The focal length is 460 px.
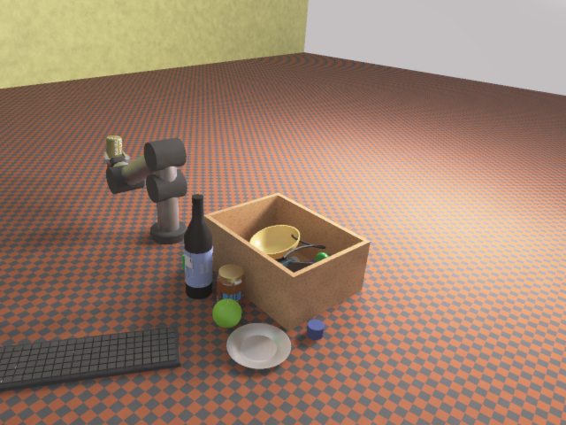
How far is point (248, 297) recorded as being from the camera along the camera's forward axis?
4.281ft

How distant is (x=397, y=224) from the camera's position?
5.868 ft

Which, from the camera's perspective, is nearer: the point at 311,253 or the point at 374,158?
the point at 311,253

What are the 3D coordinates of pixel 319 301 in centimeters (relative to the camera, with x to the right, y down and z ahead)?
(10.0, 24.1, 124.4)

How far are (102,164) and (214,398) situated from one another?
1.478m

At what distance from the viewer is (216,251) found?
1376mm

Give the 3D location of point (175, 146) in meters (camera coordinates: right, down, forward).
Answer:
(-0.336, -0.206, 1.432)

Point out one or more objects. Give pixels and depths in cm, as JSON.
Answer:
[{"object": "bottle", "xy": [198, 253], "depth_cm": 122.1}, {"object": "bowl", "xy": [276, 240], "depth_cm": 144.7}, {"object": "keyboard", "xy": [87, 358], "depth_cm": 104.4}, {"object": "jar", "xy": [113, 147], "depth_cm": 177.3}]

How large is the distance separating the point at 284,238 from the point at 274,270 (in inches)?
10.94

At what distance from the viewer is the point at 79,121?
2697mm

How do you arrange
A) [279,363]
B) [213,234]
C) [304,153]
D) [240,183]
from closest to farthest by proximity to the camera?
1. [279,363]
2. [213,234]
3. [240,183]
4. [304,153]

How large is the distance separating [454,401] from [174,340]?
662 millimetres

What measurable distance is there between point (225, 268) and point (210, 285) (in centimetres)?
8.9

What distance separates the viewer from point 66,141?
2.382 m

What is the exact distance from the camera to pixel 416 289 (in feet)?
4.601

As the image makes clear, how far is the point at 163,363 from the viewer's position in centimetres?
104.9

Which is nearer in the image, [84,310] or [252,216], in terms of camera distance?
[84,310]

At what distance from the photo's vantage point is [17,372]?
99.4 centimetres
